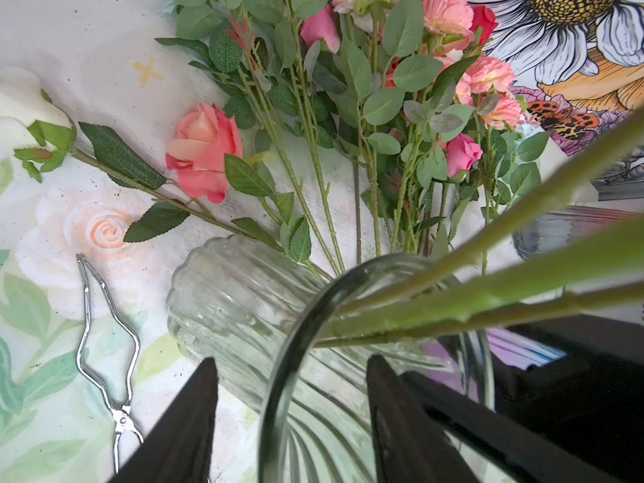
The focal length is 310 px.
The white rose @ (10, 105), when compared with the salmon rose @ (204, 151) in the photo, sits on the left.
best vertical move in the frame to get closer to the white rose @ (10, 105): up
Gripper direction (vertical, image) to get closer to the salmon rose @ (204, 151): up.
